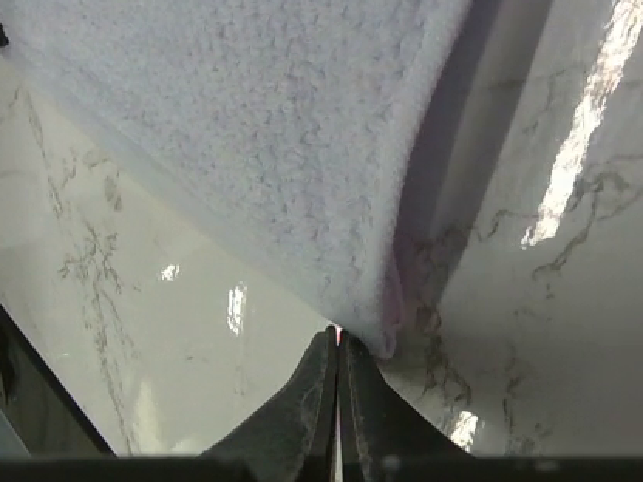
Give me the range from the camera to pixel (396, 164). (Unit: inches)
around 4.8 inches

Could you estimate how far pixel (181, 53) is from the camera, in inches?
around 6.3 inches

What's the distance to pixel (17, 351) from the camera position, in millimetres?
around 404 millimetres

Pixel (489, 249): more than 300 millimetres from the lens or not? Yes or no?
no

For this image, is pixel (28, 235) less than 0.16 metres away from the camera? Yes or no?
no

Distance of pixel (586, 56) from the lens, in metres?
around 0.091 metres

